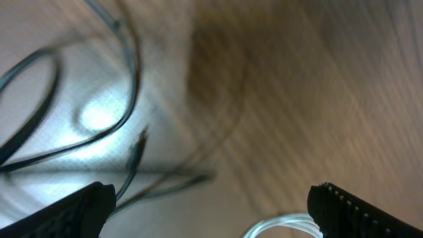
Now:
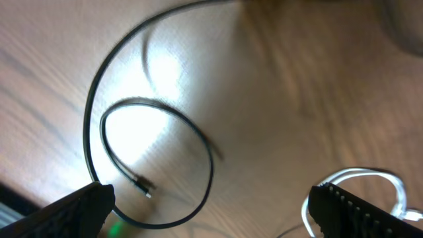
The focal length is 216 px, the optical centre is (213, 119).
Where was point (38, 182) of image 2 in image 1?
out of view
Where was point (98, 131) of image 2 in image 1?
out of view
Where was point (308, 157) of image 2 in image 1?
[224, 210]
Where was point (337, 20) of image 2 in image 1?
[218, 62]
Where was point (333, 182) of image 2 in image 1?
[258, 234]
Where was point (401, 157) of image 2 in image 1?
hidden
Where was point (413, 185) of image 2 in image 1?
hidden
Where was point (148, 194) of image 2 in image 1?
out of view
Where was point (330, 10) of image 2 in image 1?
[208, 52]
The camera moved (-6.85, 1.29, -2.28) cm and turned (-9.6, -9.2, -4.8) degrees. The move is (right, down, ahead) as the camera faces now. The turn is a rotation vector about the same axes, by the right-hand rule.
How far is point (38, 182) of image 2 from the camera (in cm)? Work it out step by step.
Same point in image 1: out of view, so can't triangulate
Depth ≈ 29.4 cm
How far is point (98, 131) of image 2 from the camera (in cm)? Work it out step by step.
Same point in image 1: out of view, so can't triangulate
Depth ≈ 24.6 cm
